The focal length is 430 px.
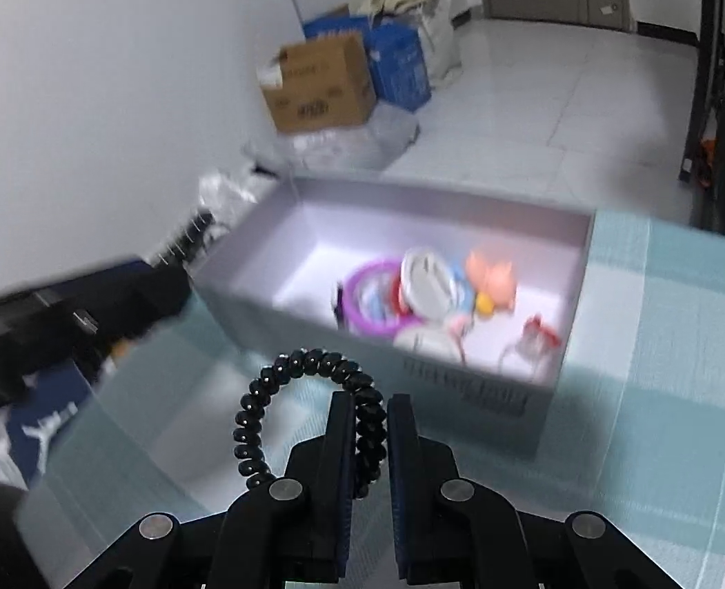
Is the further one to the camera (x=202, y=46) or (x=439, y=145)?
(x=439, y=145)

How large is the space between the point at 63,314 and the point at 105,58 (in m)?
0.957

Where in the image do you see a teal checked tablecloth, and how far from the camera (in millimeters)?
(706,341), 169 millimeters

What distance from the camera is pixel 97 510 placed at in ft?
0.627

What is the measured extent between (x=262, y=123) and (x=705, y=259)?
3.884 ft

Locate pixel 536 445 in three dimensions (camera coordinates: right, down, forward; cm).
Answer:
(7.0, 6.1, 15.4)

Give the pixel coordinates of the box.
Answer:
[250,293]

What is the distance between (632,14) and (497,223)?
2321mm

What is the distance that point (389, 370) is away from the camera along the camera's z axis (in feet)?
0.538

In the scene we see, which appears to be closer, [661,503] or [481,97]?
[661,503]

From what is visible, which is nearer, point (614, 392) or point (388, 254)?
point (614, 392)

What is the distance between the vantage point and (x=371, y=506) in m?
0.170

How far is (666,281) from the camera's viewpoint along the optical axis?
0.663 ft

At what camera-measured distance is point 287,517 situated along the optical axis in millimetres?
73

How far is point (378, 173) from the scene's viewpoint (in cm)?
109.5

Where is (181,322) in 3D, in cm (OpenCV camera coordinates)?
(-12.6, 1.9, 27.8)

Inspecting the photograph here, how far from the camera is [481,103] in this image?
50.00 inches

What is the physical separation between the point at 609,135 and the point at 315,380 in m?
1.177

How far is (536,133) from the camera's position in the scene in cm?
108.3
